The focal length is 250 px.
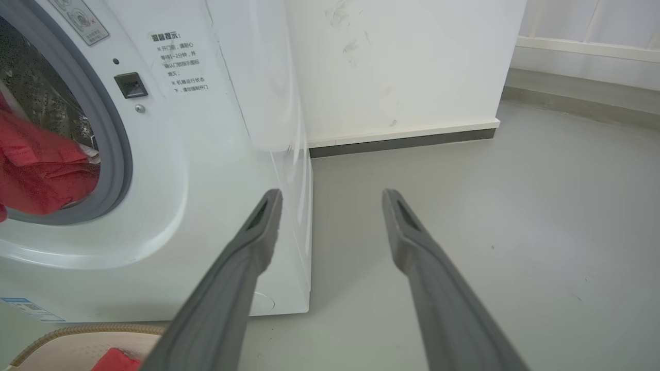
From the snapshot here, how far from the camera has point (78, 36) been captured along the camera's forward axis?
208 millimetres

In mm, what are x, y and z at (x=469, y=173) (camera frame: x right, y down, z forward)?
(457, -28, 816)

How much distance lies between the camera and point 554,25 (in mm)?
1125

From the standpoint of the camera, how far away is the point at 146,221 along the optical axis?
1.159ft

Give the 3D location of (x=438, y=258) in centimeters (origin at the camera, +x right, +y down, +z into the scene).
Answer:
(3.4, 2.3, 7.8)

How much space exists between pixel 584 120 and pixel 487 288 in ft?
3.141

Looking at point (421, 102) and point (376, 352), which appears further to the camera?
point (421, 102)

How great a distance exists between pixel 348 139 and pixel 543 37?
1.126 meters

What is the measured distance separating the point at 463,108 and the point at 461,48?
200 millimetres

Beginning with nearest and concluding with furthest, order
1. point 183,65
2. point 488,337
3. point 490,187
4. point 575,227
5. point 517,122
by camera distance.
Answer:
point 488,337 → point 183,65 → point 575,227 → point 490,187 → point 517,122

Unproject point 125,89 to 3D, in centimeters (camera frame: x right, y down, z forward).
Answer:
(-19.4, -8.9, 23.8)

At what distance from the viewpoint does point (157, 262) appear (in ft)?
1.240

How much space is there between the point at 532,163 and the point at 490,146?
0.148 metres

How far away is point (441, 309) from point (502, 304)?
57.8 cm

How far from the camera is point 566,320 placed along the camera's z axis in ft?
1.497

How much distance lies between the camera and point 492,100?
33.49 inches

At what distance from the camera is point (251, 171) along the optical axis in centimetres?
28.0

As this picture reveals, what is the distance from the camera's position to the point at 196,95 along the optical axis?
0.737ft

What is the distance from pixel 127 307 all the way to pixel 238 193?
0.401m

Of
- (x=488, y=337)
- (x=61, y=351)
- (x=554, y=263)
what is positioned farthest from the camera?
(x=554, y=263)

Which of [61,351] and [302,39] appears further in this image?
[302,39]

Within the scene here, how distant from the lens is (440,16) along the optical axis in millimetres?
703

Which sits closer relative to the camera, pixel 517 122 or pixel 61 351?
pixel 61 351
